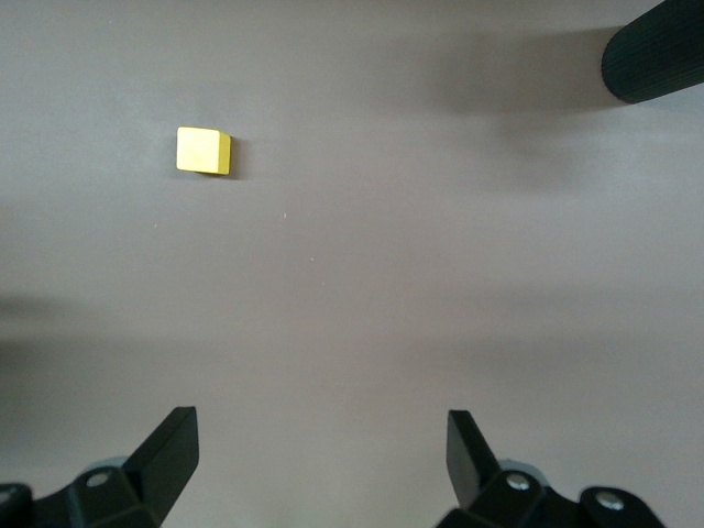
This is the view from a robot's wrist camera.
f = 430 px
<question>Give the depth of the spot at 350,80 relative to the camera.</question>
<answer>About 53.5 cm</answer>
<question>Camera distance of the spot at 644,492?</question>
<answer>About 63.6 cm</answer>
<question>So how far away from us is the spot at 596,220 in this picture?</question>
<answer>About 56.6 cm</answer>
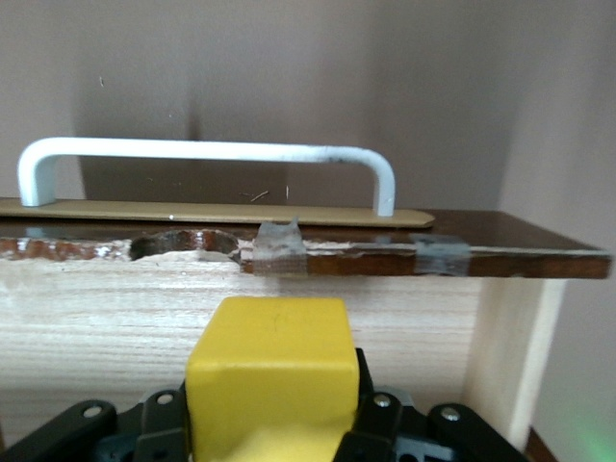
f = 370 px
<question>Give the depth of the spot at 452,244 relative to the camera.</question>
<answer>About 15.1 cm</answer>
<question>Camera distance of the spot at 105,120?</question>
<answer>About 30.1 cm</answer>
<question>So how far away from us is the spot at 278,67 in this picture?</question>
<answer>About 29.3 cm</answer>
